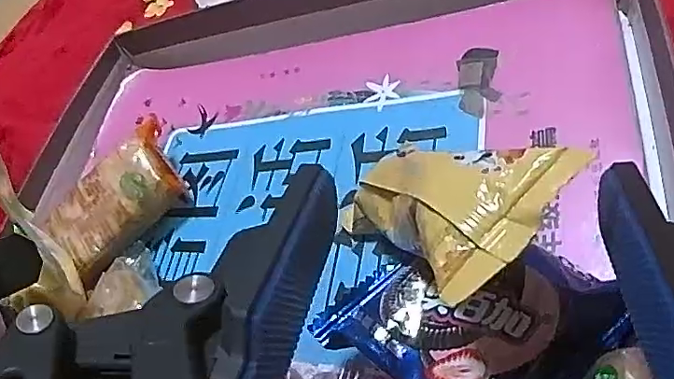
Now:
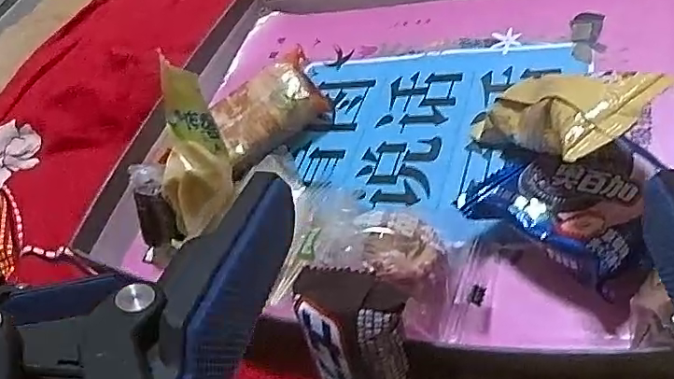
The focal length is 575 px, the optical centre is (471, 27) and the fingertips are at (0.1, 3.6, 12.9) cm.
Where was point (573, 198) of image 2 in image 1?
[448, 329]
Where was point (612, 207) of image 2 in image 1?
[497, 346]
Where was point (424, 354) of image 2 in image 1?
out of view
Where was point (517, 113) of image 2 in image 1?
[387, 203]
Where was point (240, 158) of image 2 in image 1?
[94, 259]
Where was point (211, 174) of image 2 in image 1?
[53, 287]
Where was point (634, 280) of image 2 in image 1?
out of view
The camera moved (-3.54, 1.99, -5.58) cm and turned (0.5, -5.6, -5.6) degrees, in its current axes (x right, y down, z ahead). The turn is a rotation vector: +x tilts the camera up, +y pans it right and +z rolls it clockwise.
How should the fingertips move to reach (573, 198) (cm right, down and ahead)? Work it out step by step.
In image 1: (448, 329)
Lens distortion: too large to triangulate
Depth by eye ≈ 18.9 cm
Right of the camera ≈ 3.5 cm
Down from the camera ≈ 5.9 cm
Offset = (right, down, depth) - fingertips = (3.5, 5.9, 18.9) - (0.1, 3.6, 12.9) = (3.4, 2.3, 6.0) cm
Is that point where the fingertips would close? no
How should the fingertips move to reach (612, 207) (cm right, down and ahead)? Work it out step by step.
In image 1: (497, 346)
Lens distortion: too large to triangulate
Depth by eye ≈ 17.7 cm
Right of the camera ≈ 4.6 cm
Down from the camera ≈ 5.9 cm
Offset = (right, down, depth) - fingertips = (4.6, 5.9, 17.7) - (0.1, 3.6, 12.9) = (4.5, 2.3, 4.8) cm
Is that point where the fingertips would close? no
